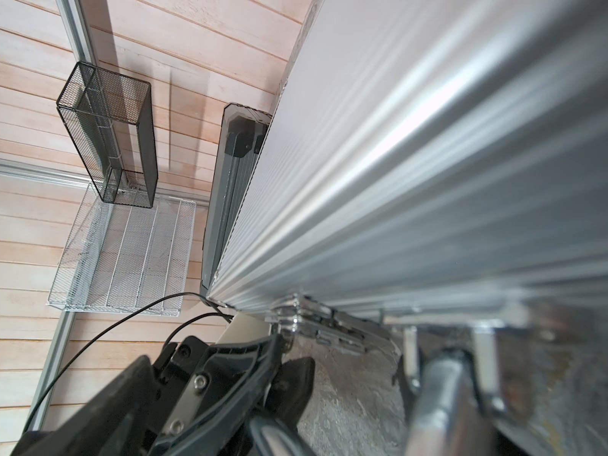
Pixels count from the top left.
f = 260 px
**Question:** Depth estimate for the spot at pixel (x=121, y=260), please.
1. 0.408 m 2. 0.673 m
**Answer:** 2. 0.673 m

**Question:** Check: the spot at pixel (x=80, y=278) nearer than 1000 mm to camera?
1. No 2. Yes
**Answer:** 2. Yes

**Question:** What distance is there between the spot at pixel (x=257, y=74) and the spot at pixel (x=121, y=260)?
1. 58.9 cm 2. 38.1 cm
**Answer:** 1. 58.9 cm

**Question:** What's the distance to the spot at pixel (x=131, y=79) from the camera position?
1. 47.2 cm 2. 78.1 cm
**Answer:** 1. 47.2 cm

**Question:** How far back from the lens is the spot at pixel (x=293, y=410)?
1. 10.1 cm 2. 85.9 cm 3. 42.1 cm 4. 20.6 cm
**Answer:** 1. 10.1 cm

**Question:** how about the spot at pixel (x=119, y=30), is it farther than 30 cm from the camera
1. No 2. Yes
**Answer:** 2. Yes

